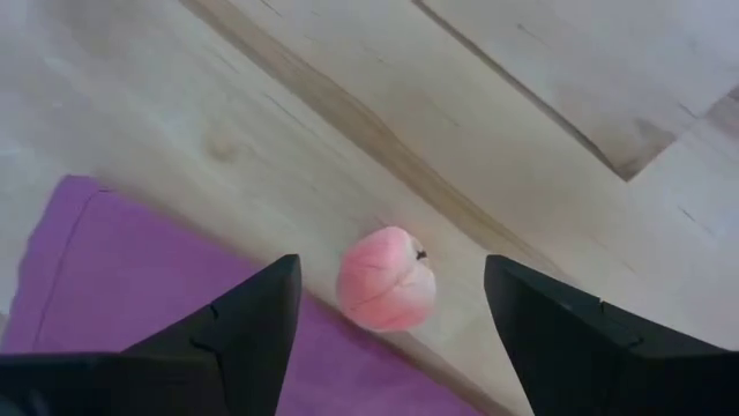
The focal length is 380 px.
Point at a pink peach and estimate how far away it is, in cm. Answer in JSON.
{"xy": [386, 279], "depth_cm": 11.6}
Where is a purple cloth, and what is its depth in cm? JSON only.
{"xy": [139, 277], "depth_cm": 15.1}
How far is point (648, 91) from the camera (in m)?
0.10
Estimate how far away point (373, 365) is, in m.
0.13
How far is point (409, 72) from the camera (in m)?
0.11
